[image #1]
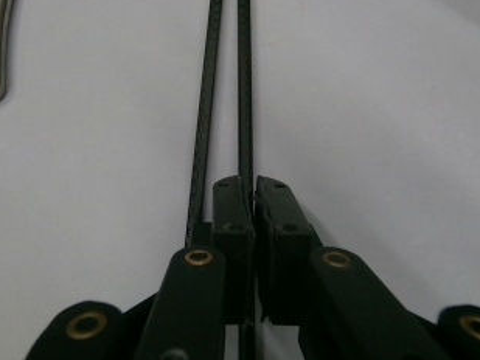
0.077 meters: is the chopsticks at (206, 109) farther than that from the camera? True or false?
True

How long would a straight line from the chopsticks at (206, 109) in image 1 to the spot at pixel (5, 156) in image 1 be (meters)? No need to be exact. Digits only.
0.08

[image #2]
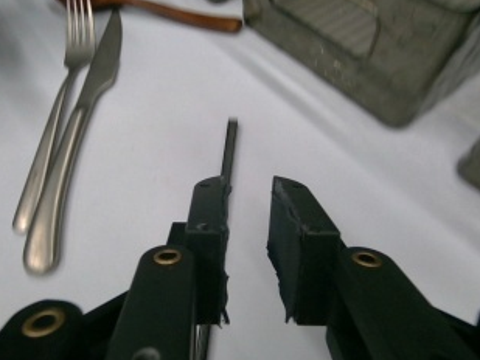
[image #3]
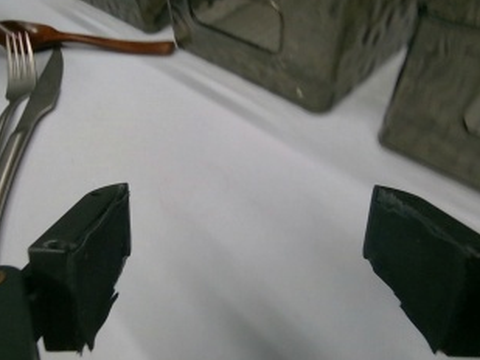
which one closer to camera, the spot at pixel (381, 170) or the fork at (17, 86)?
spot at pixel (381, 170)

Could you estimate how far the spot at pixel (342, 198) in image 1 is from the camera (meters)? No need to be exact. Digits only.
0.11

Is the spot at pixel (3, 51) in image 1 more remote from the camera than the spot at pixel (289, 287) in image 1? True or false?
True

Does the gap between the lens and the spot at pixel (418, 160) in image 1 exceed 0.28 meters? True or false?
False

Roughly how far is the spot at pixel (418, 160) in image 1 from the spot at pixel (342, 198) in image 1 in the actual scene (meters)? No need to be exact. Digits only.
0.03

